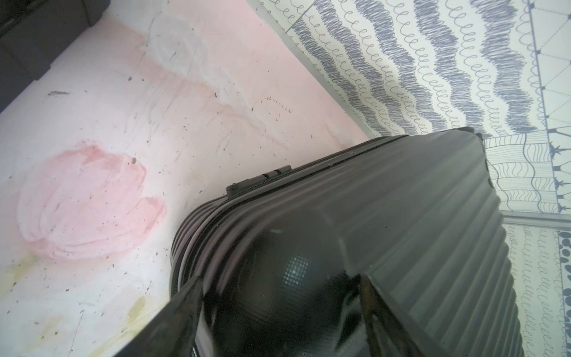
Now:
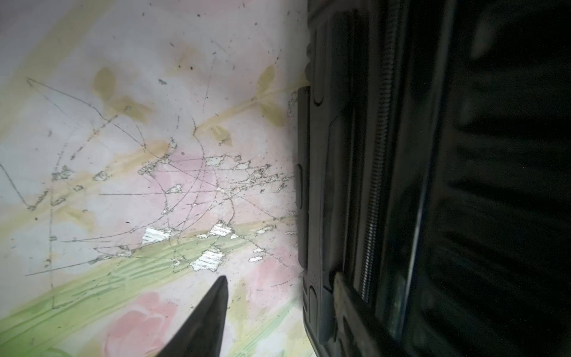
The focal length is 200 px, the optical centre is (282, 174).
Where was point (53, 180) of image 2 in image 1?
out of view
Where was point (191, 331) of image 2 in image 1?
on the gripper
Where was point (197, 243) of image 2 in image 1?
out of view
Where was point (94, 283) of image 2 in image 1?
out of view
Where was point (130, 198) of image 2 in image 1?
out of view
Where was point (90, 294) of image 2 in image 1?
out of view
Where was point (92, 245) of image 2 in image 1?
out of view
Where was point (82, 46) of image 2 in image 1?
out of view
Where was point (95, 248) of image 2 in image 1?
out of view
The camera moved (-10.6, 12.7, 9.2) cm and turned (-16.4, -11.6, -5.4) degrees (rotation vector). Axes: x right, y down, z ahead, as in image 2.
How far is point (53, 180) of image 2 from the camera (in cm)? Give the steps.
Match in image 1: out of view, so can't triangulate
Depth by eye ≈ 13.4 cm
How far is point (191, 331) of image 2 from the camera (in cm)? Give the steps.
Match in image 1: it moves with the camera, so can't triangulate
Depth by eye ≈ 6.4 cm
